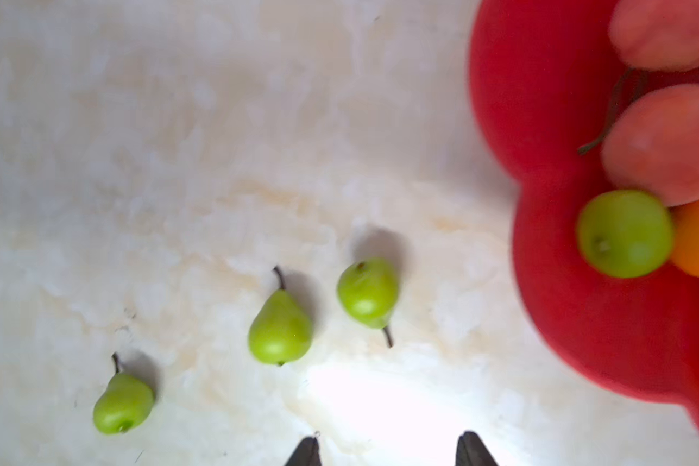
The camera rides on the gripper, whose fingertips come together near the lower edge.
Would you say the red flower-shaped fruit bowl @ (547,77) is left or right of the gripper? right
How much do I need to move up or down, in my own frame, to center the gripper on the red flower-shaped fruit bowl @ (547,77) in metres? 0.078 m up
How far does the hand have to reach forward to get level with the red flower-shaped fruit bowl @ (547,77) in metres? 0.093 m
